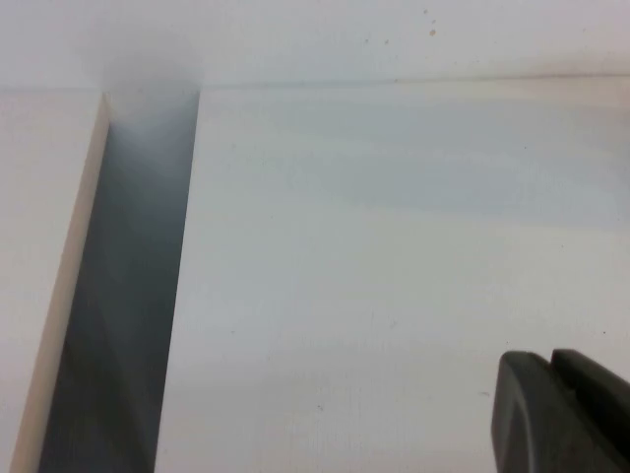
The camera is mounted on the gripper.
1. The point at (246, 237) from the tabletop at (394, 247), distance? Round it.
4 in
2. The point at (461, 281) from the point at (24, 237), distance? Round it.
11 in
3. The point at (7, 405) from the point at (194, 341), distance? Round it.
4 in
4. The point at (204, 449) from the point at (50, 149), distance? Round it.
11 in
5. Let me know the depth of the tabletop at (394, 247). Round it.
14 in
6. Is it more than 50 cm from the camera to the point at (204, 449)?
no
